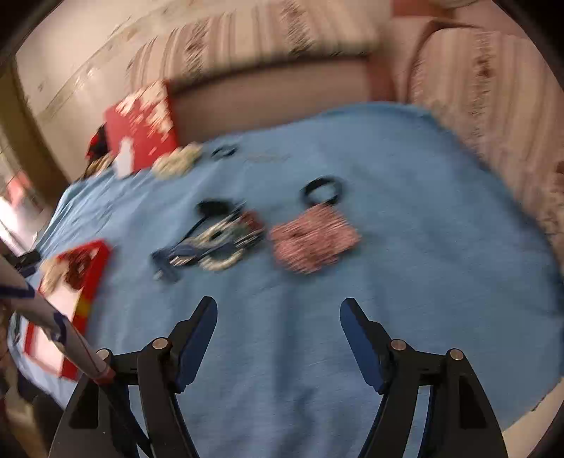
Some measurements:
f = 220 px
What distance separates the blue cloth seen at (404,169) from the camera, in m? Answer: 0.294m
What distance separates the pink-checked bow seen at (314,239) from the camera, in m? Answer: 0.212m
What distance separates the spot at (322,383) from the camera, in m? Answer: 0.150m
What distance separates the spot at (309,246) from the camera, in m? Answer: 0.211m
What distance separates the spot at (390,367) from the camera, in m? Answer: 0.061m
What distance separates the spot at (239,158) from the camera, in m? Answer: 0.407m
